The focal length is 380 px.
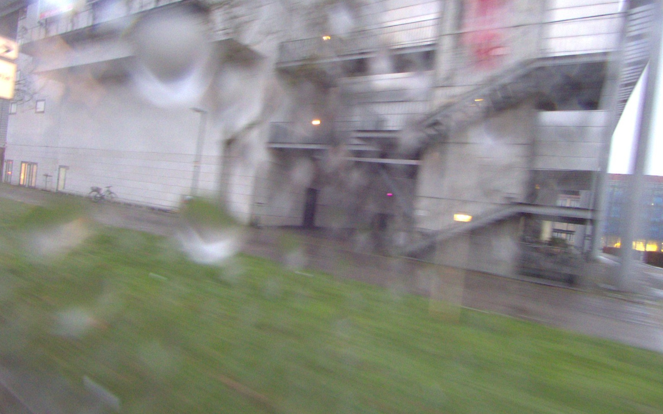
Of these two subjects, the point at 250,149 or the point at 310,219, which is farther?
the point at 310,219

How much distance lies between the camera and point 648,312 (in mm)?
8129

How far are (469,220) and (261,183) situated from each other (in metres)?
11.6

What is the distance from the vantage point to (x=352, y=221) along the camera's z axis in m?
28.4

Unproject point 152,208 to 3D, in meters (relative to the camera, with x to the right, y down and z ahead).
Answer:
(-10.76, 0.12, 23.07)

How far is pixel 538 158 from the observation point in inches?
628

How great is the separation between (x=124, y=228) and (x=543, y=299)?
12.1m

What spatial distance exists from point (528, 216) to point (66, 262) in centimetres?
1273

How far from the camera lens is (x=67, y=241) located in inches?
310

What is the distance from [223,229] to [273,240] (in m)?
6.68

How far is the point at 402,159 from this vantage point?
1750 centimetres

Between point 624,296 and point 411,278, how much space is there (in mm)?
6169

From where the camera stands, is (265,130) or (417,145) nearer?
(417,145)

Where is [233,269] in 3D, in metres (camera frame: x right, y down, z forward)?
(-1.83, 1.13, 7.05)

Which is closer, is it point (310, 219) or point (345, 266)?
point (345, 266)

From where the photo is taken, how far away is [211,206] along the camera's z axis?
21056mm

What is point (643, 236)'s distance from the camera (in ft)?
36.0

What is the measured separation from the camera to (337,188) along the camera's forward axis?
26261 millimetres

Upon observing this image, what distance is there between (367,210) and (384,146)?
13948 mm

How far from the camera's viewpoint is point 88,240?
327 inches

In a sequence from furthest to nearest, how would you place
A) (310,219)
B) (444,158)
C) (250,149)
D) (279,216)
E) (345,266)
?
(310,219) > (279,216) > (250,149) > (444,158) > (345,266)

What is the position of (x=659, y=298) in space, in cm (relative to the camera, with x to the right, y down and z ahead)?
(950, 254, 1051)

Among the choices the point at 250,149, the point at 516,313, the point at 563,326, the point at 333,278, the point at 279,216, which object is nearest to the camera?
the point at 563,326
